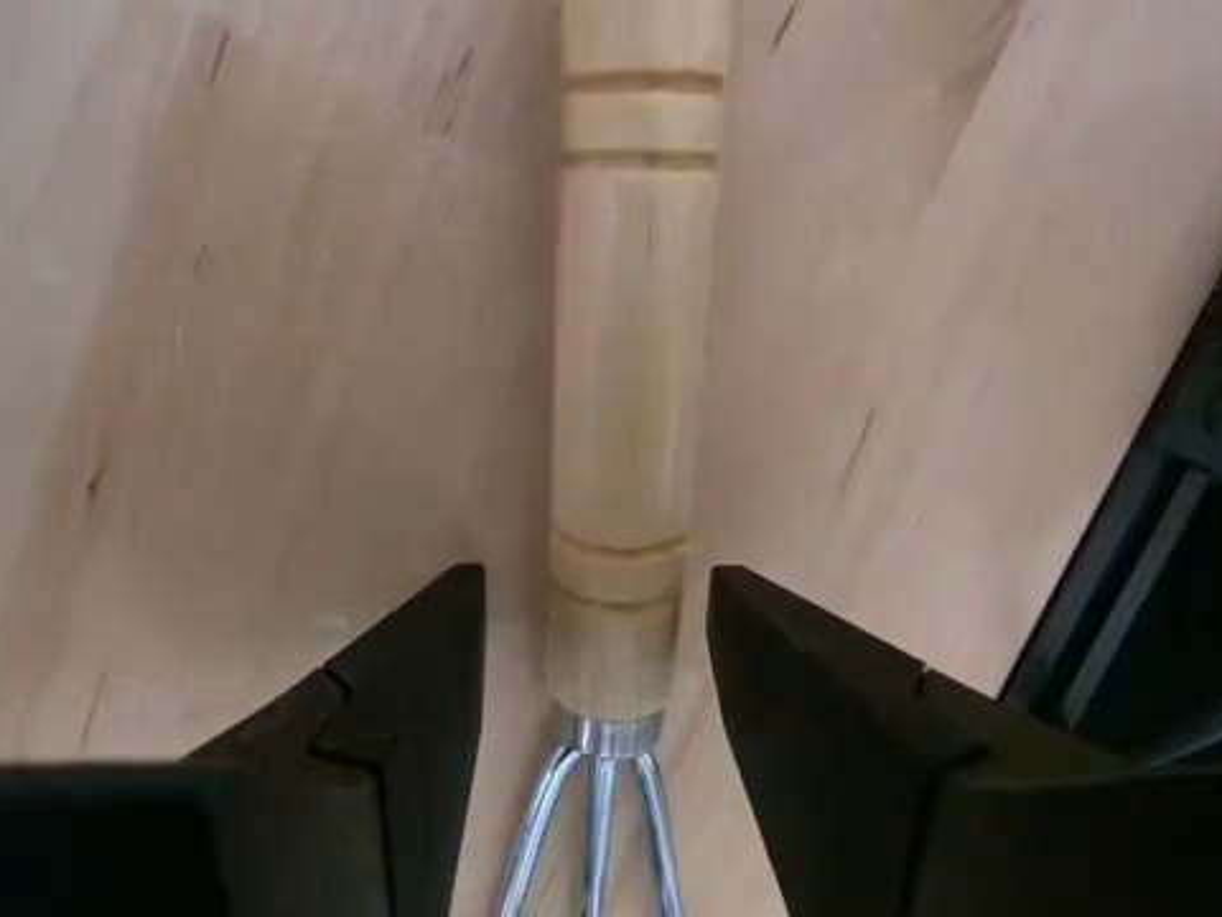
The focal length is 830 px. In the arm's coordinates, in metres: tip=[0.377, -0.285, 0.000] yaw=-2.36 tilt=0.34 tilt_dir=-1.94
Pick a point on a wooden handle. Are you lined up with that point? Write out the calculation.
Wooden handle: pixel (647, 47)
Where the gripper would land: (602, 610)
Gap right in the image ≈ -0.003 m
Gap up in the image ≈ 0.065 m
Image right, in the arm's axes = (cos(yaw), sin(yaw)) = (cos(-2.36), sin(-2.36)) = (-0.710, -0.704)
Image up, in the arm's axes = (-sin(yaw), cos(yaw)) = (0.704, -0.710)
Move = gap right × image right + gap up × image up = -0.003 × (-0.710, -0.704) + 0.065 × (0.704, -0.710) = (0.048, -0.044) m
Goal = tip + move = (0.377, -0.285) + (0.048, -0.044) = (0.425, -0.329) m
Distance to move = √(0.048² + (-0.044)²) = 0.065 m
Lined up (within 0.02 m)? 0.065 ≥ 0.02, so no
